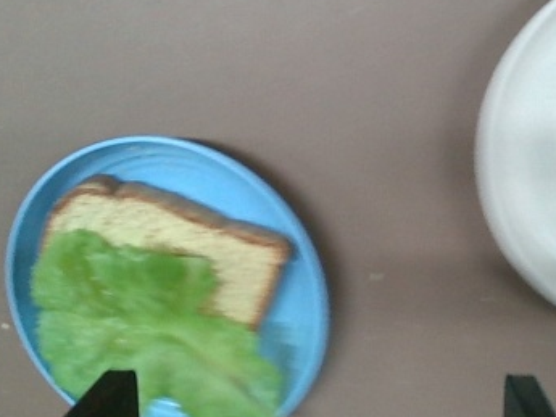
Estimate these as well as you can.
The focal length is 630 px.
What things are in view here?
Blue plate, bread, lettuce, white plate, gripper tips
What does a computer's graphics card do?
It processes and produces the images shown on the screen.
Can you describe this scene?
A blue plate sits on a plain grey-brown surface, holding a slice of bread partly covered by green lettuce. Part of a round white item, which looks like a plate, shows at the right edge. Two dark gripper tips are visible along the bottom of the photo.
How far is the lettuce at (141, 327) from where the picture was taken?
379 millimeters
